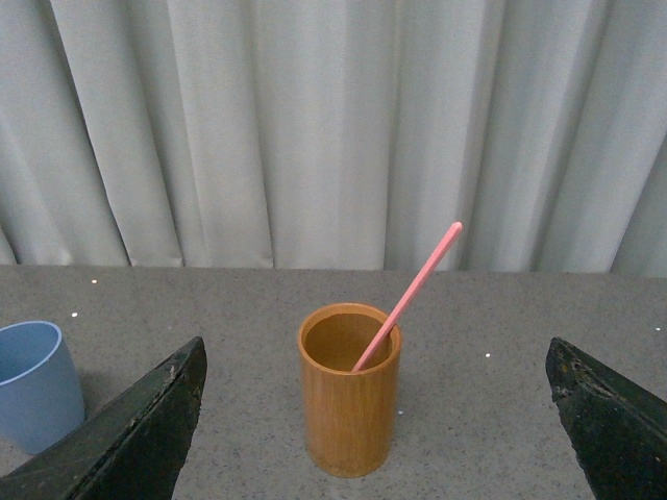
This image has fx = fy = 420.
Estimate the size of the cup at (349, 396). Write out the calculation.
Physical size: about 14.7 cm
Opposite edges: (349, 303), (349, 476)
Size in the image = 476 - 303 = 173 px
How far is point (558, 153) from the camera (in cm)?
55.5
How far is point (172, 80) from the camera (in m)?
0.522
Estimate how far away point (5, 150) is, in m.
0.566
